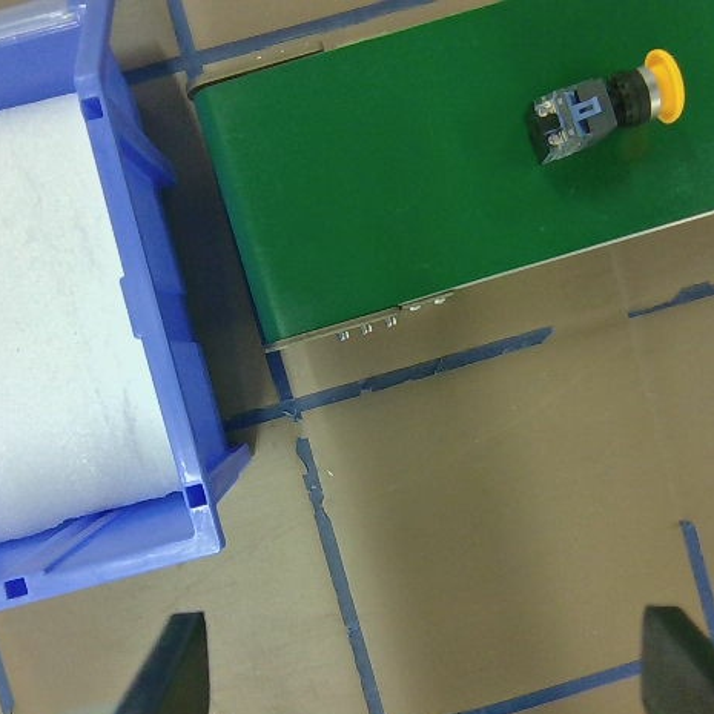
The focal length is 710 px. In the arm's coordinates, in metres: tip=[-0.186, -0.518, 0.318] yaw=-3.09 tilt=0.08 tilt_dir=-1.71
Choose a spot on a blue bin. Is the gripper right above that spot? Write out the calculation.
Blue bin: at (33, 52)
Spot straight below the gripper: (375, 442)
Offset right in the picture ≈ -0.195 m
Offset up in the picture ≈ 0.233 m
Picture right, in the arm's axes = (cos(yaw), sin(yaw)) = (cos(-3.09), sin(-3.09)) = (-0.999, -0.052)
Picture up, in the arm's axes = (-sin(yaw), cos(yaw)) = (0.052, -0.999)
Move = offset right × picture right + offset up × picture up = -0.195 × (-0.999, -0.052) + 0.233 × (0.052, -0.999) = (0.207, -0.223) m
Target = tip + move = (-0.186, -0.518) + (0.207, -0.223) = (0.021, -0.741) m
Distance to move = √(0.207² + (-0.223)²) = 0.304 m
Lined up (within 0.02 m)? 0.304 ≥ 0.02, so no
